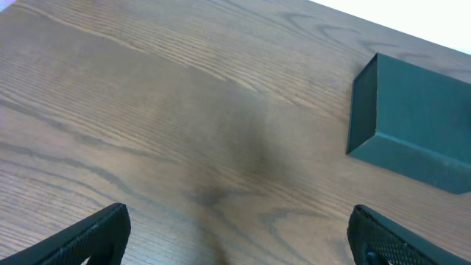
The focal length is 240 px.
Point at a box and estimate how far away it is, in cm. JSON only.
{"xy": [409, 132], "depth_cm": 34.5}
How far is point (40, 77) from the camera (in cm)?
39.5
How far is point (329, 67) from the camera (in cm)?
50.5
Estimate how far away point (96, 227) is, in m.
0.075
